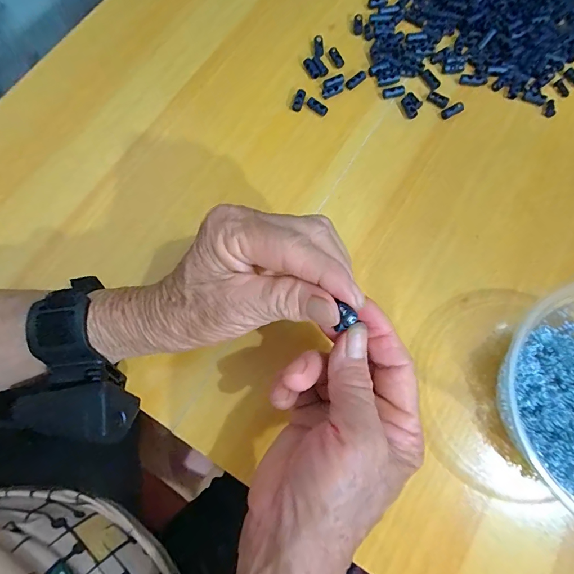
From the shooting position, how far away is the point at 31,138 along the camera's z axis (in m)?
0.334

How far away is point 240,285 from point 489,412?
7.54 inches

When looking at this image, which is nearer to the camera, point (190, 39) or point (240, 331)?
point (240, 331)

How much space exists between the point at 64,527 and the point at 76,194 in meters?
0.248

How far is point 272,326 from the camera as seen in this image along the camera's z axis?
10.82 inches

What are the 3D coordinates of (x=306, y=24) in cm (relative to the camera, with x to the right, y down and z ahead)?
(1.8, -24.8, 36.0)

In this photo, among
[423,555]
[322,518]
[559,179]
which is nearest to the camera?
[322,518]

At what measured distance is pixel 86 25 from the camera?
1.190 feet

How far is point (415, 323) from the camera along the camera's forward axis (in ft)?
0.908

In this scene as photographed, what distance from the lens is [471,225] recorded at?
0.296m

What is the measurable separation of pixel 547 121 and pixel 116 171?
1.201 ft

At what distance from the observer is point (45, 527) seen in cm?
26.0

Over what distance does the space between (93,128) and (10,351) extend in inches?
8.09

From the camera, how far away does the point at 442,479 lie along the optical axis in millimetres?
245

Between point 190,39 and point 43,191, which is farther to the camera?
point 190,39

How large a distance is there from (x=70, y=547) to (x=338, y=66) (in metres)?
0.425

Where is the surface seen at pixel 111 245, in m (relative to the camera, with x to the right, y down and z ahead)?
(-0.138, -0.033, 0.300)

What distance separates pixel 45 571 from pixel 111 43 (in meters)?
0.423

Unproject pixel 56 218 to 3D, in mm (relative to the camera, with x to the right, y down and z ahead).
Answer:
(-183, -55, 303)

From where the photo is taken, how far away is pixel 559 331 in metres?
0.255

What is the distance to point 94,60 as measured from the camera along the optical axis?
1.162ft

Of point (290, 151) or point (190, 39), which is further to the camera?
point (190, 39)

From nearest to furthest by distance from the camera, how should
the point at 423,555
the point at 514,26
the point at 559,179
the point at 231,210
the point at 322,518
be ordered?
the point at 322,518 < the point at 231,210 < the point at 423,555 < the point at 559,179 < the point at 514,26
